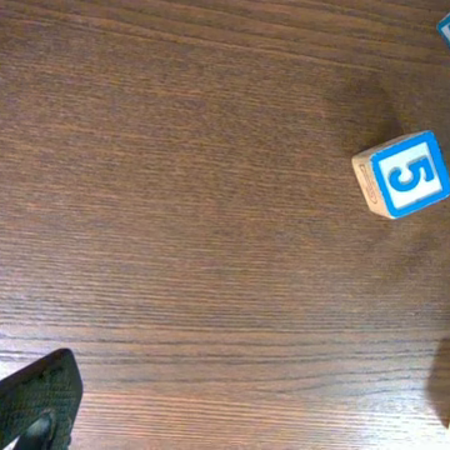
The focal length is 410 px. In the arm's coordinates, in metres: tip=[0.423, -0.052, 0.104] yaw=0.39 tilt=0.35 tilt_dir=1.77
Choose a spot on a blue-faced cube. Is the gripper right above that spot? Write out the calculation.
Blue-faced cube: pixel (401, 170)
Going straight down, the gripper lands at: (265, 268)
Gap right in the picture ≈ 0.057 m
Gap up in the picture ≈ 0.049 m
Picture right, in the arm's axes = (cos(yaw), sin(yaw)) = (cos(0.39), sin(0.39)) = (0.925, 0.380)
Picture up, in the arm's axes = (-sin(yaw), cos(yaw)) = (-0.380, 0.925)
Move = gap right · picture right + gap up · picture up = 0.057 · (0.925, 0.380) + 0.049 · (-0.380, 0.925) = (0.034, 0.067) m
New position = tip + move = (0.423, -0.052) + (0.034, 0.067) = (0.457, 0.015) m
Length of the move = √(0.034² + 0.067²) = 0.075 m
Lined up (within 0.02 m)? 0.075 ≥ 0.02, so no
